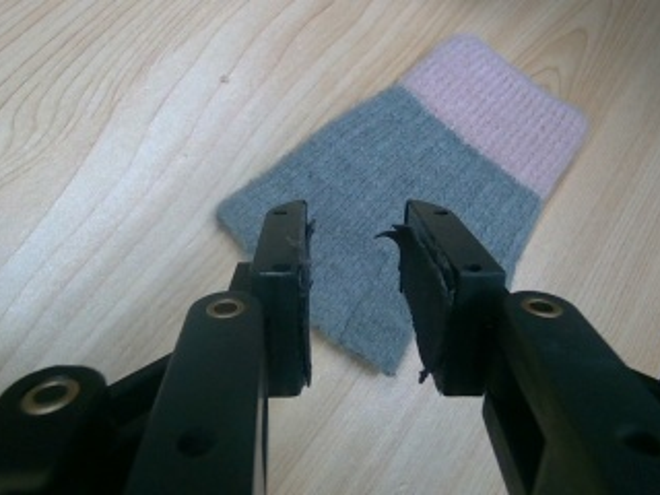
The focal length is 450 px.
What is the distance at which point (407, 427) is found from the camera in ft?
0.559

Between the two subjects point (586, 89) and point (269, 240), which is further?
point (586, 89)

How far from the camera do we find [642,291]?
20.9cm

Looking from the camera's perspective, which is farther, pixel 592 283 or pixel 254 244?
pixel 592 283

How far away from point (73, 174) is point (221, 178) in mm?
57

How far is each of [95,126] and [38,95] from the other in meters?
0.026

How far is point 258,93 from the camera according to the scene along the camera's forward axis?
0.199 metres

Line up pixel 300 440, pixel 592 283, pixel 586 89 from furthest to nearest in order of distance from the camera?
pixel 586 89 > pixel 592 283 > pixel 300 440

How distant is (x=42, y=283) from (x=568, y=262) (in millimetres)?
218

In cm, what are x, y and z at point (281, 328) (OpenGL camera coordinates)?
(-0.9, -1.5, -8.3)

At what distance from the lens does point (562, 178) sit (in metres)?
0.218

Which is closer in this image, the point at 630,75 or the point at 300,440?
the point at 300,440

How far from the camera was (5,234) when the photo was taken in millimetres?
162

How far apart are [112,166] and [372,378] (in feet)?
0.435

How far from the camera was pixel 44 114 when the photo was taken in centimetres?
17.8

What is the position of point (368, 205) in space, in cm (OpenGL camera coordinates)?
(1.6, 1.8, -18.7)

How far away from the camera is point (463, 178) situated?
204 mm

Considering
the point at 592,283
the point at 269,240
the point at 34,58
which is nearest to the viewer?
the point at 269,240

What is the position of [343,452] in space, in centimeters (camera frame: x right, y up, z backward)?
(0.5, -7.5, -16.3)

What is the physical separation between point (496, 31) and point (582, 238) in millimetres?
118

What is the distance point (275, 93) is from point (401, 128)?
0.193 ft

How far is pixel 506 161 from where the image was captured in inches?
8.33

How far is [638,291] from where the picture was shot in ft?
0.683
